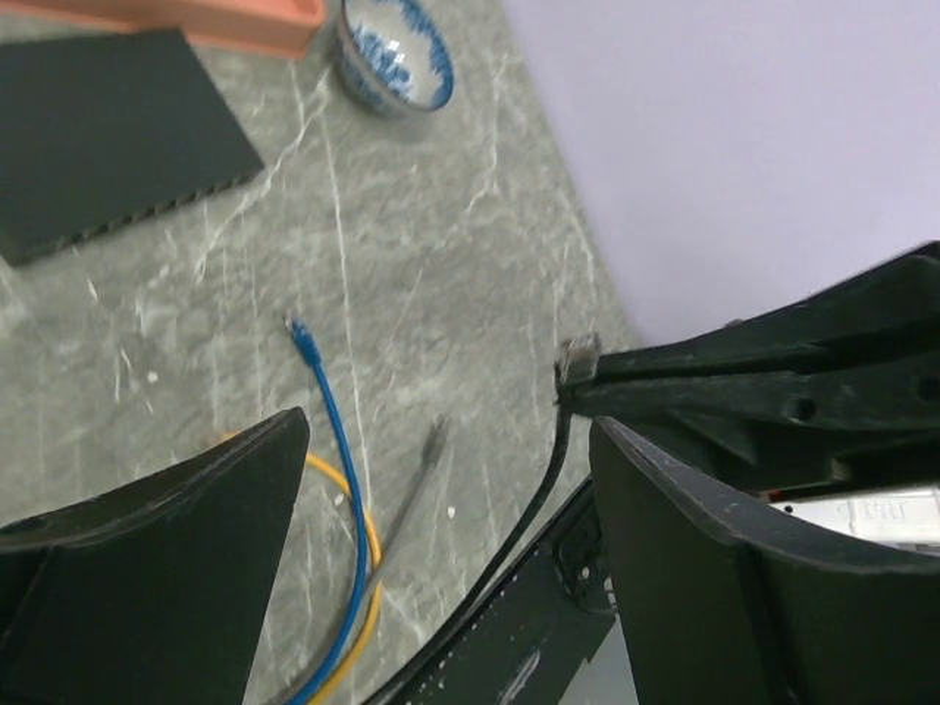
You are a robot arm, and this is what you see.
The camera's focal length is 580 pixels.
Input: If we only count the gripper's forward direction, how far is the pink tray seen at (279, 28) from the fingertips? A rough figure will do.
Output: 15 inches
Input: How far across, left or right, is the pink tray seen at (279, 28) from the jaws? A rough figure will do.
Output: 5 inches to the left
